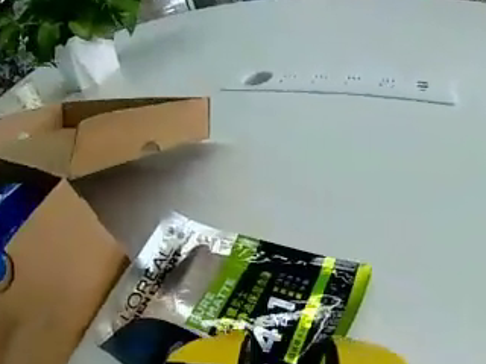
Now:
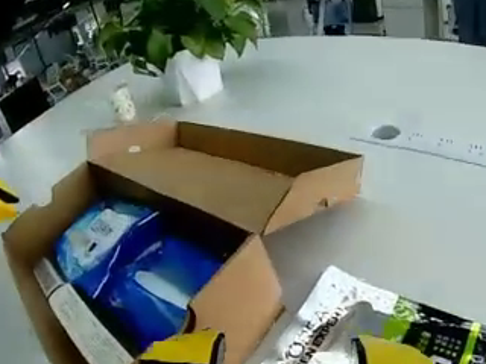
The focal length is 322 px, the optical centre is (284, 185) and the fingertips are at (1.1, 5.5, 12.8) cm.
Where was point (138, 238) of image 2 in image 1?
[8, 210]
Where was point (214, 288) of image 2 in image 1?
[28, 236]
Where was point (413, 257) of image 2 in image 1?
[262, 193]
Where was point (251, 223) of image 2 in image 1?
[61, 170]
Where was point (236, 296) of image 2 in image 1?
[61, 246]
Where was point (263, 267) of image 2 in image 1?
[81, 214]
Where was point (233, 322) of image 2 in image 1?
[65, 274]
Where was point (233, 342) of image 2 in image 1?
[69, 295]
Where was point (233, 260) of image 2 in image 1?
[43, 206]
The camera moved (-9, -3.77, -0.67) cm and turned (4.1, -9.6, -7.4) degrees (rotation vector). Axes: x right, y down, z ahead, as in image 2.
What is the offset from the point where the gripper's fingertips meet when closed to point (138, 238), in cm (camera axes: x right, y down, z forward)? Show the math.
Match in image 1: (8, 210)
Lens distortion: too large to triangulate
Depth by eye ≈ 25.4 cm
Right of the camera ≈ -12.6 cm
Down from the camera ≈ 4.6 cm
Offset = (right, down, depth) − fingertips = (-12.6, 4.6, 25.4) − (1.1, 5.5, 12.8) = (-13.7, -0.9, 12.6) cm
Between the fingers? no
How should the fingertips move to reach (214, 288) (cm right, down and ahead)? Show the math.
Match in image 1: (28, 236)
Lens distortion: too large to triangulate
Depth by eye ≈ 17.2 cm
Right of the camera ≈ -3.9 cm
Down from the camera ≈ 5.8 cm
Offset = (right, down, depth) − fingertips = (-3.9, 5.8, 17.2) − (1.1, 5.5, 12.8) = (-5.0, 0.3, 4.4) cm
Between the fingers? no
